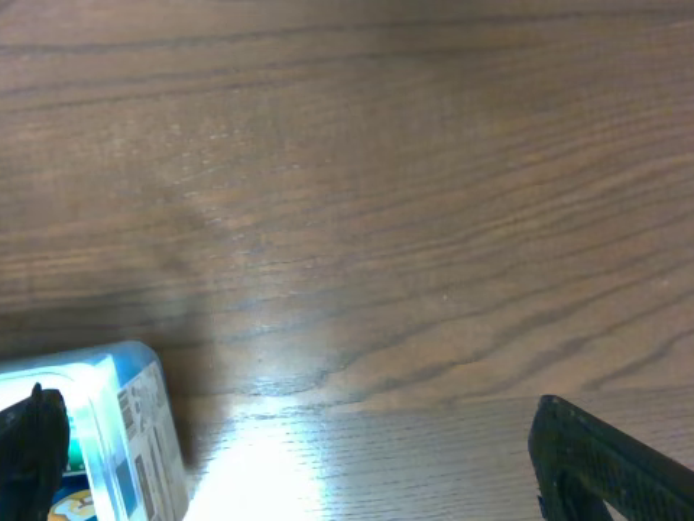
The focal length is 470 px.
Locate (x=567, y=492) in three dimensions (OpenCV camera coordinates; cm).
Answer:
(3.9, 4.2, 8.9)

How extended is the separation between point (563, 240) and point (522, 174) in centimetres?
4.2

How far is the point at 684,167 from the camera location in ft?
0.858

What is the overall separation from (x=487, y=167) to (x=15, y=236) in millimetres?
274

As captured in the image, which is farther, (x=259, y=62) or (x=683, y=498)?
(x=259, y=62)

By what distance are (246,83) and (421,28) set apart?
99mm

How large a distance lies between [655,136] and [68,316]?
1.114 ft

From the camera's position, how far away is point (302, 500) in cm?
27.2

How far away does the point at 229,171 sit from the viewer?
0.258 metres

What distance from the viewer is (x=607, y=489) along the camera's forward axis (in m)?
0.078

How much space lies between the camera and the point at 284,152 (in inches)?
10.16

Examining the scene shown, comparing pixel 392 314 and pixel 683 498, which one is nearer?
pixel 683 498

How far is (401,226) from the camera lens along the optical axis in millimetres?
262

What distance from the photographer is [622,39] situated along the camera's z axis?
0.257m

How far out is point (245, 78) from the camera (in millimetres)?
255

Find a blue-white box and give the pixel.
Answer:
(122, 436)

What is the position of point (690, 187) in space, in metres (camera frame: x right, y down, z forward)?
(0.178, -0.038, 0.262)
